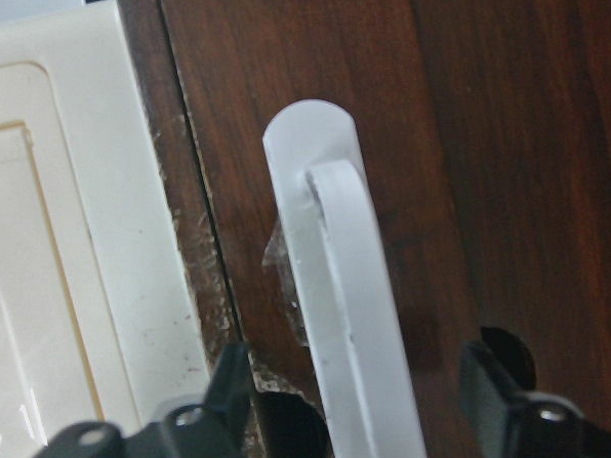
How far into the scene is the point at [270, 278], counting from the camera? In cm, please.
15.6
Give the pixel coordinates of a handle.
[341, 296]
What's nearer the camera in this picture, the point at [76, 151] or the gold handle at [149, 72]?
not in view
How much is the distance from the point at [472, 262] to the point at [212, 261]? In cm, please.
8.9
